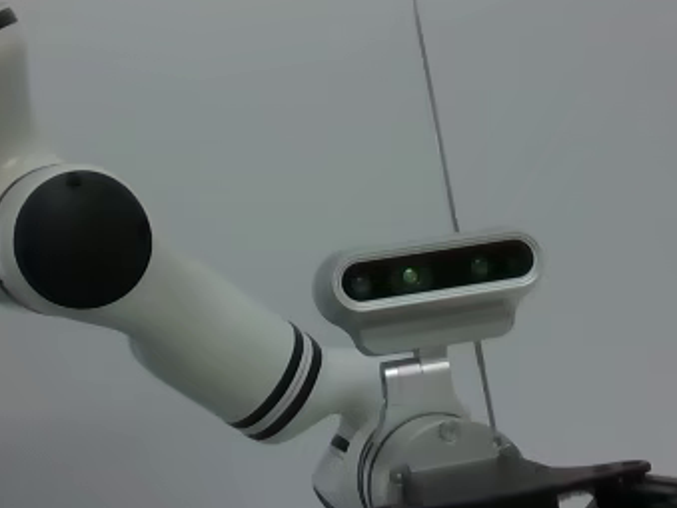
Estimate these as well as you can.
* **the spot at pixel 404,383 depth (from camera) (centimetres):** 55.9
* **the spot at pixel 552,279 distance to camera (centimetres):** 93.5
* **the spot at pixel 610,13 depth (centimetres):** 93.4
* **the spot at pixel 6,371 range from camera (centimetres):** 88.8
* **the spot at pixel 638,153 camera depth (centimetres):** 93.8
